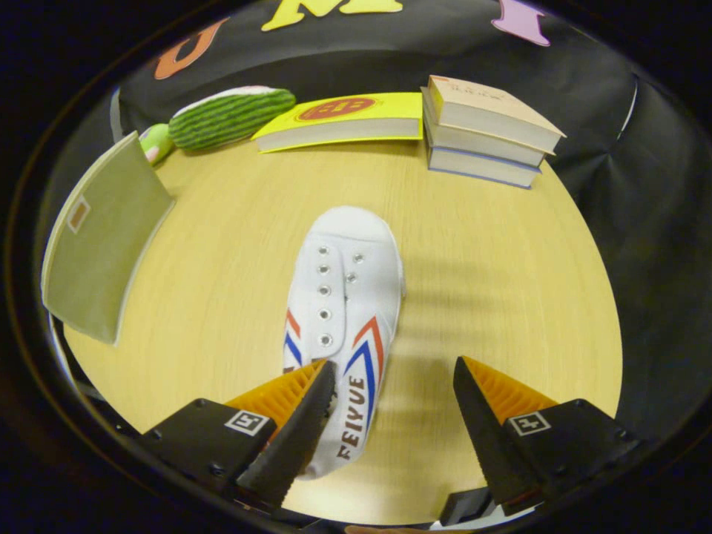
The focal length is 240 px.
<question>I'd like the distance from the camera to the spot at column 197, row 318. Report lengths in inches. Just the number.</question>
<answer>7.7</answer>
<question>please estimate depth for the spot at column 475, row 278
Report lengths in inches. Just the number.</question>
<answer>8.3</answer>
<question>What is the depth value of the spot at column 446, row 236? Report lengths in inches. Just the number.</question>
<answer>9.4</answer>
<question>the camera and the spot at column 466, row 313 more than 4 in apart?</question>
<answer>Yes.</answer>
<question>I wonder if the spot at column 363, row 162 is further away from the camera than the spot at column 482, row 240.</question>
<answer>Yes.</answer>
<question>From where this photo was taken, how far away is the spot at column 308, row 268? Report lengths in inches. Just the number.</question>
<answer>6.8</answer>
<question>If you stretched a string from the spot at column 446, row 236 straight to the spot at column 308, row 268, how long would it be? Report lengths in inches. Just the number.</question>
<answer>6.0</answer>
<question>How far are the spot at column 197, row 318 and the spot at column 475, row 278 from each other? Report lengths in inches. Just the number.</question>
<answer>11.1</answer>
